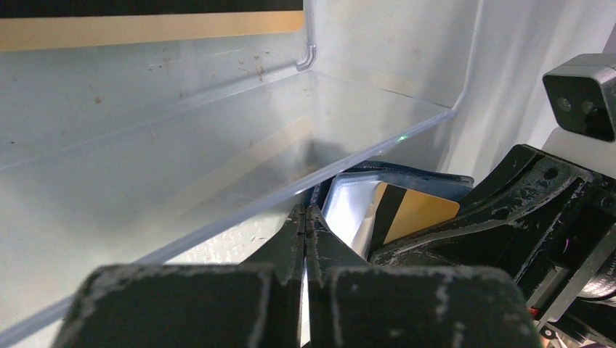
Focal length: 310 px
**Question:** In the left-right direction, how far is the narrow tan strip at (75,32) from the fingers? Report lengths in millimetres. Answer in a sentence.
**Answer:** The TCP must translate sideways to align with the narrow tan strip at (75,32), by 54mm left.

